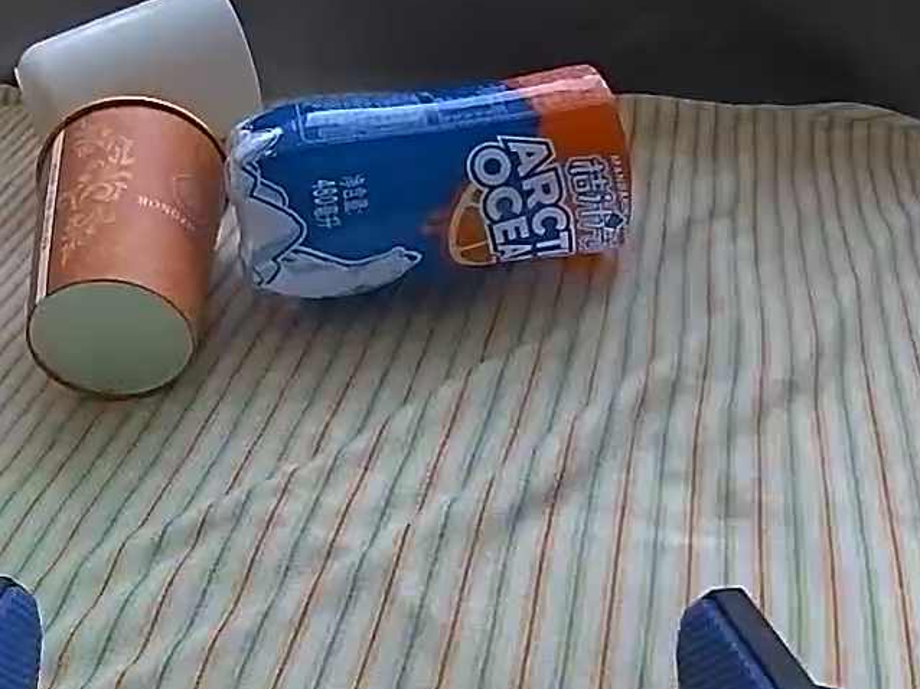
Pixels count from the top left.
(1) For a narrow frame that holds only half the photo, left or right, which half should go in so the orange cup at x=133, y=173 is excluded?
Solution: Right
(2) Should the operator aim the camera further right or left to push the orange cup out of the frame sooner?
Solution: Right
